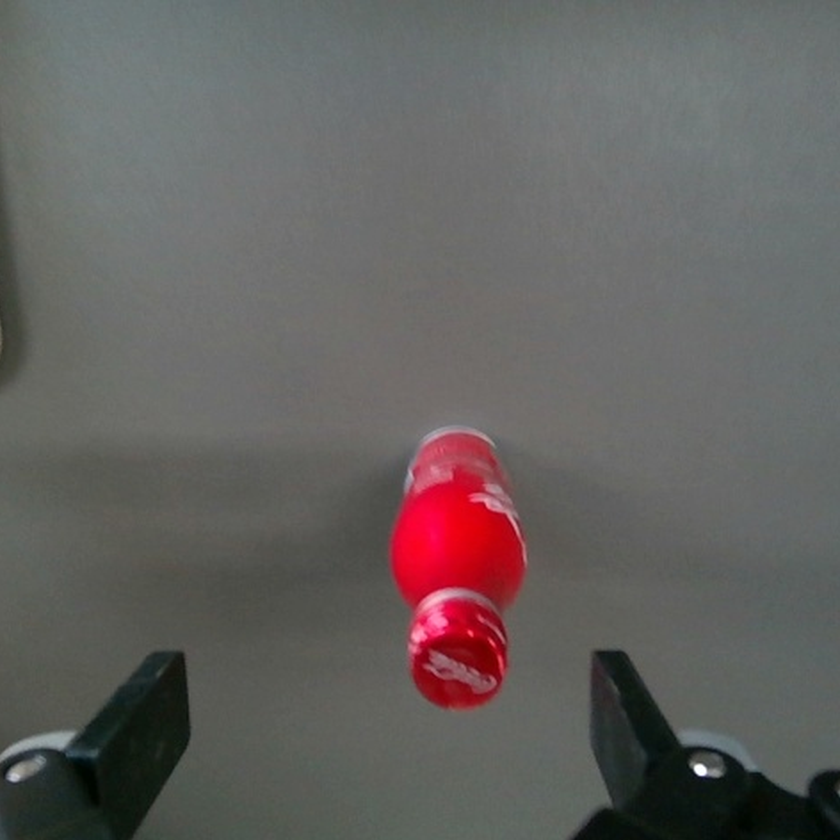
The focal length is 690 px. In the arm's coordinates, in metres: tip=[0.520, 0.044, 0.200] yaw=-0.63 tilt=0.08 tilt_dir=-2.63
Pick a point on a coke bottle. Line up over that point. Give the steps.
Coke bottle: at (458, 547)
Where the gripper would land: (401, 552)
Error right in the picture ≈ 0.018 m
Error up in the picture ≈ 0.006 m
Picture right, in the arm's axes = (cos(yaw), sin(yaw)) = (cos(-0.63), sin(-0.63)) = (0.808, -0.589)
Picture up, in the arm's axes = (-sin(yaw), cos(yaw)) = (0.589, 0.808)
Move = error right · picture right + error up · picture up = 0.018 · (0.808, -0.589) + 0.006 · (0.589, 0.808) = (0.018, -0.006) m
New position = tip + move = (0.520, 0.044) + (0.018, -0.006) = (0.538, 0.038) m
Distance to move = √(0.018² + (-0.006)²) = 0.019 m
Lined up before the move (within 0.02 m)? 0.019 < 0.02, so yes
